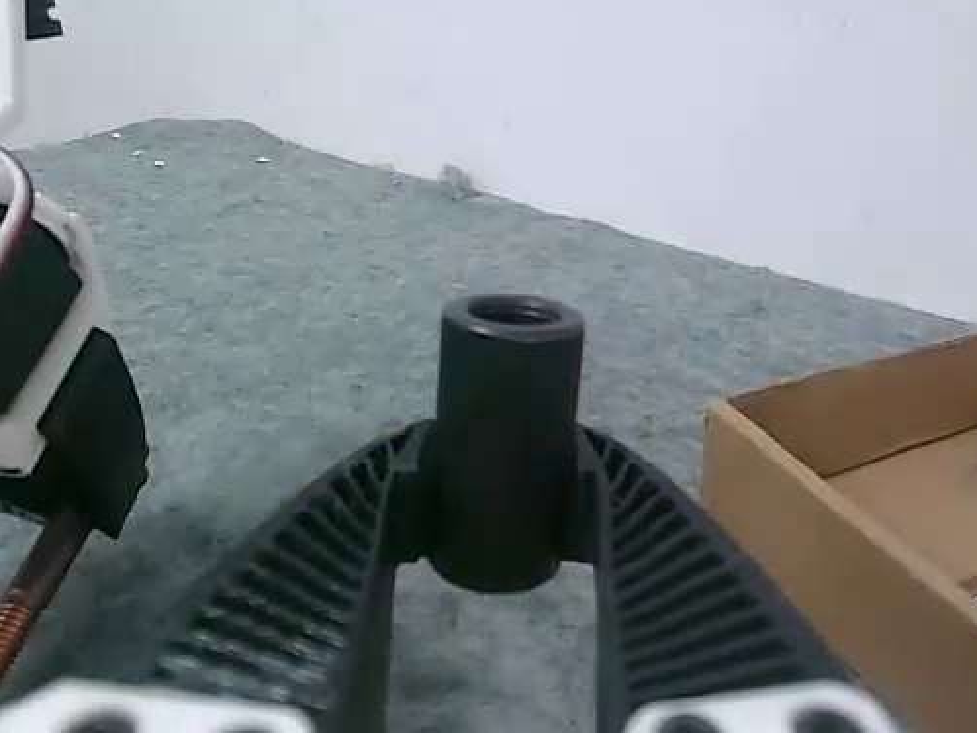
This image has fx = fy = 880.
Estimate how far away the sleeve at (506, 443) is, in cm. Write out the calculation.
True size ~ 2.1 cm
Opposite edges: (426, 440), (577, 446)
Size in the image = sqrt((577 - 426)**2 + (446 - 440)**2) = 151 px
Depth = focal length * true size / size in the image = 880 * 2.1 / 151 = 12.2 cm
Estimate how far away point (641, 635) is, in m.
0.09
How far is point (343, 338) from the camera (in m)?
0.35
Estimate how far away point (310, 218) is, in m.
0.47
